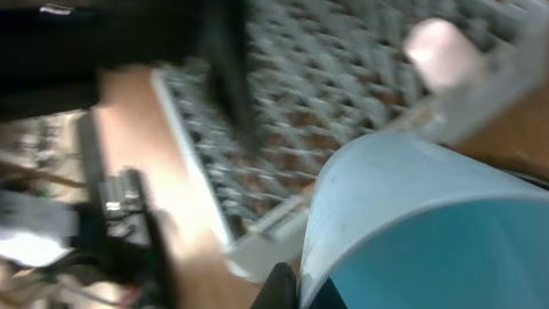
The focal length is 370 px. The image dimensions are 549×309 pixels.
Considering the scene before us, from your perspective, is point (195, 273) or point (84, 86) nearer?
point (84, 86)

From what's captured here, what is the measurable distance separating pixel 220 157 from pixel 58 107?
414 millimetres

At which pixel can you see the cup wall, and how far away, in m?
[473,251], 0.118 m

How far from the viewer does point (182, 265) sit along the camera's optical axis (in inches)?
22.26

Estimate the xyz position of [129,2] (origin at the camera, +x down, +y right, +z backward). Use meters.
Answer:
(-0.070, -0.066, -0.172)

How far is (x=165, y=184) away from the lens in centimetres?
66.2

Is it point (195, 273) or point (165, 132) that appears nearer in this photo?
point (195, 273)

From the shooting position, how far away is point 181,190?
25.07 inches

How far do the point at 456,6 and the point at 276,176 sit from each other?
0.373 metres

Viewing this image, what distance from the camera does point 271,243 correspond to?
44.4 centimetres

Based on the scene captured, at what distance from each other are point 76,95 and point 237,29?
0.288 ft

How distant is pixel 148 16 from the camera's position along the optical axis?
0.180 m

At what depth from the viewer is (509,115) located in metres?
0.453

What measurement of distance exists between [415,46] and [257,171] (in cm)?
28.2

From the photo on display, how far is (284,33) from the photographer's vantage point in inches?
26.52

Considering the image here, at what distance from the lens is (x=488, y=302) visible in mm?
109

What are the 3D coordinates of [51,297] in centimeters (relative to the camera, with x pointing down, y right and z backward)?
(67.5, -105.2, -182.5)

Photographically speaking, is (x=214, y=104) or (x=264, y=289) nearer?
(x=264, y=289)
